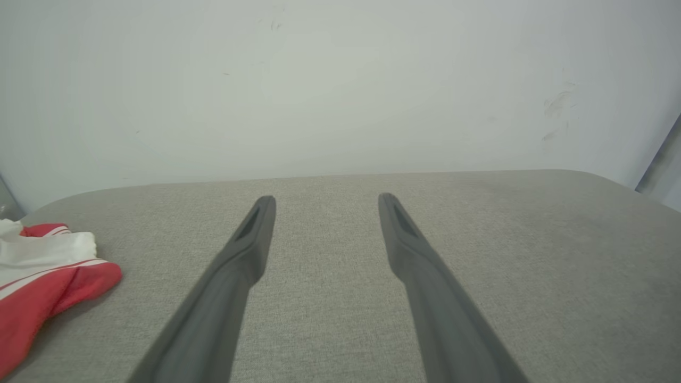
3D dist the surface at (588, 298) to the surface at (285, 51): 23.7 in.
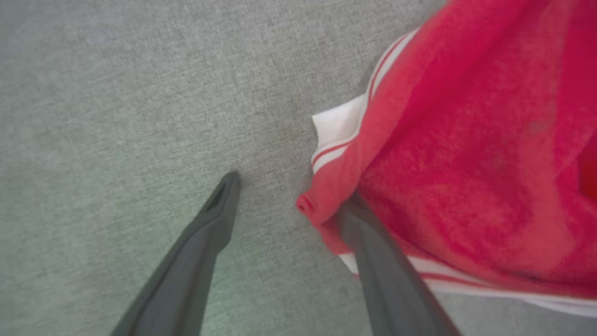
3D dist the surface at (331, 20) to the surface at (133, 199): 4.6 in.
